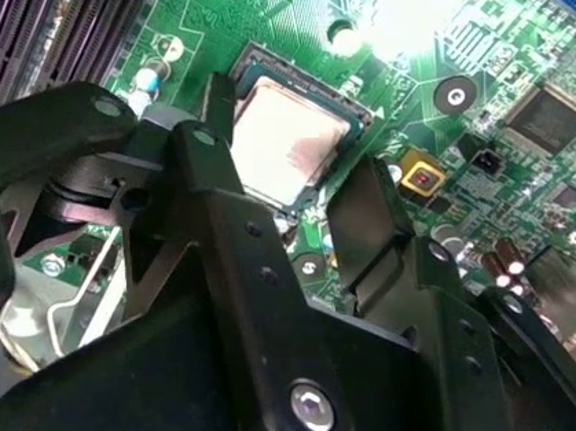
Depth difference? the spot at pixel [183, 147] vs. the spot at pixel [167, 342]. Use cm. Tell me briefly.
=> Roughly 3.5 centimetres farther from the camera.
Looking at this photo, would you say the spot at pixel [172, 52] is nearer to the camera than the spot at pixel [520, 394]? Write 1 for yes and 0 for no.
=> 0
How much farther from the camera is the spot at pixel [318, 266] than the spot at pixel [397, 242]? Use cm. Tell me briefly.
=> 6.4 centimetres farther.
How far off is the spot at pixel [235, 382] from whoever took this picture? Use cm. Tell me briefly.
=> Maybe 6.8 centimetres.
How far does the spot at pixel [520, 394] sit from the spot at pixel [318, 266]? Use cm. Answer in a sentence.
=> It's about 8.9 centimetres.
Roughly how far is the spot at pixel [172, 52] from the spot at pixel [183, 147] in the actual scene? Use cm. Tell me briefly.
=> Straight line: 5.1 centimetres.
